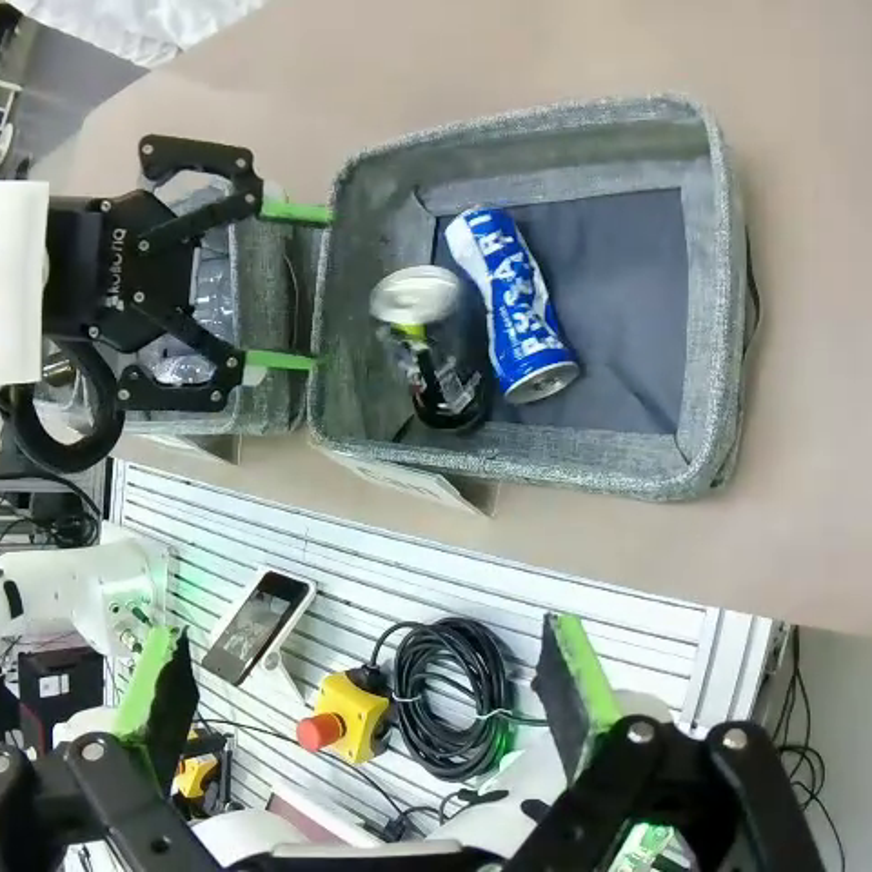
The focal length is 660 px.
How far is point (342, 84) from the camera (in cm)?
59.0
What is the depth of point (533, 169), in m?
0.433
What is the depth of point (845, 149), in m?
0.293
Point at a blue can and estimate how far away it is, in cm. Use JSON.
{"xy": [533, 364], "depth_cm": 39.4}
